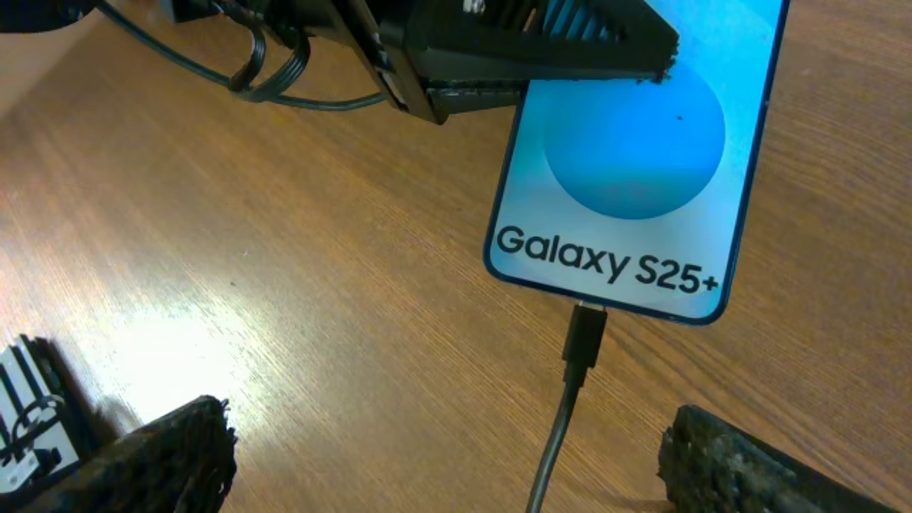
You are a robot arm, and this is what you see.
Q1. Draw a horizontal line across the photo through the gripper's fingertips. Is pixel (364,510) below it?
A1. Yes

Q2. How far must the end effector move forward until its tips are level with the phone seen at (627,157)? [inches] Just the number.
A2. 3

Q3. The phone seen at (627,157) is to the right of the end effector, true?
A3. Yes

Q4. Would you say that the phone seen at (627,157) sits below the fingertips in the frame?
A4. No

